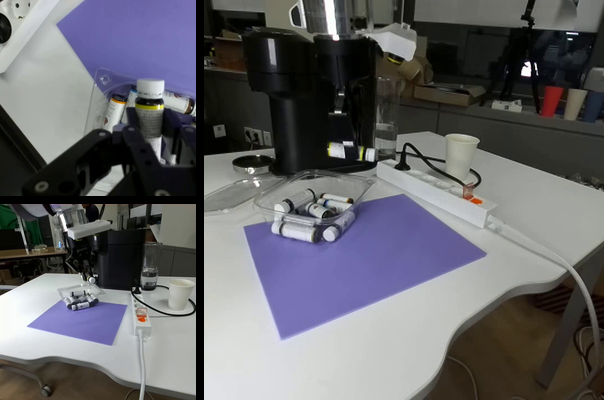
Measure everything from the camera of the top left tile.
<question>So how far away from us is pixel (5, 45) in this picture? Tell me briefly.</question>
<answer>Seen from the camera, pixel (5, 45) lies at a depth of 28.2 cm.</answer>
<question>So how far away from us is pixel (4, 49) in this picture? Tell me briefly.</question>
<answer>Seen from the camera, pixel (4, 49) lies at a depth of 28.6 cm.</answer>
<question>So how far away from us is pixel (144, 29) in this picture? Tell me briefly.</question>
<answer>Seen from the camera, pixel (144, 29) lies at a depth of 27.2 cm.</answer>
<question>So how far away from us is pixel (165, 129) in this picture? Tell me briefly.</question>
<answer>Seen from the camera, pixel (165, 129) lies at a depth of 15.6 cm.</answer>
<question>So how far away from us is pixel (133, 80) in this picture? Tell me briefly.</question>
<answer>Seen from the camera, pixel (133, 80) lies at a depth of 29.3 cm.</answer>
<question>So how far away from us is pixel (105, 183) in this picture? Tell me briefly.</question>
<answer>Seen from the camera, pixel (105, 183) lies at a depth of 35.2 cm.</answer>
